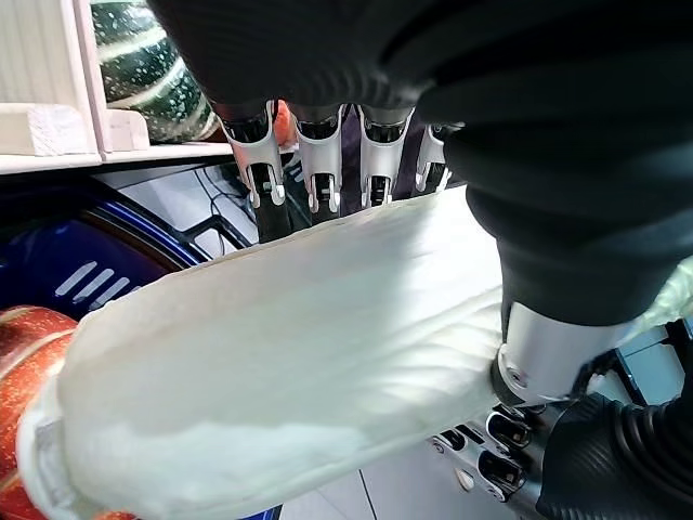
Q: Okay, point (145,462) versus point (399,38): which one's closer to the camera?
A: point (399,38)
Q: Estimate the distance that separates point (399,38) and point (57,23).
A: about 9.5 inches
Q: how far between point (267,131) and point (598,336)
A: about 4.3 inches
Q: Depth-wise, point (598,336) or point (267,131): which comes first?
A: point (598,336)
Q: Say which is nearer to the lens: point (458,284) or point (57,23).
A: point (458,284)
